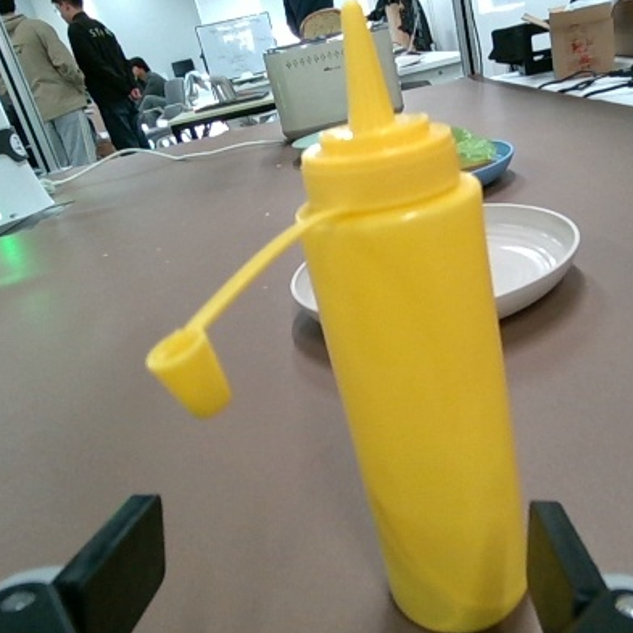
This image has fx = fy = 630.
How far off is the bottle at (x=413, y=380) from the fingertips in each gripper direction? No need to be exact. Don't guess: give 'can't see it' if it isn't shown.
Right 16 mm, up 37 mm and back 5 mm.
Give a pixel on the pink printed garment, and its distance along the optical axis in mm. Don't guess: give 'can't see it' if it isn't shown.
can't see it
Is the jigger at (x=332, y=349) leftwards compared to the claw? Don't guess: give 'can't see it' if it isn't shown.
can't see it
